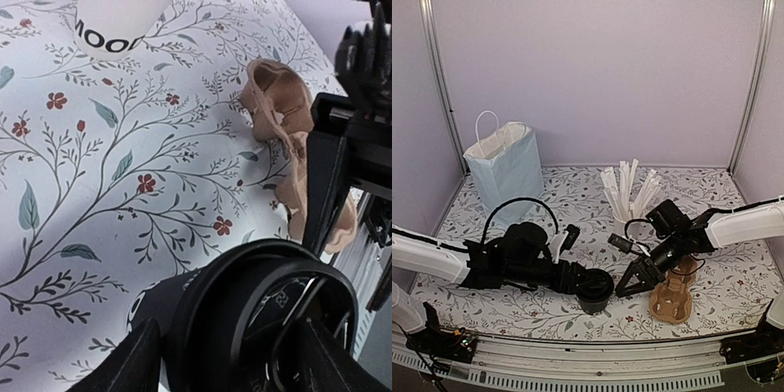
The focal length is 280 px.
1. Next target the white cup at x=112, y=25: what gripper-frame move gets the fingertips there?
8.7 centimeters to the left, 12.6 centimeters up, 14.4 centimeters forward
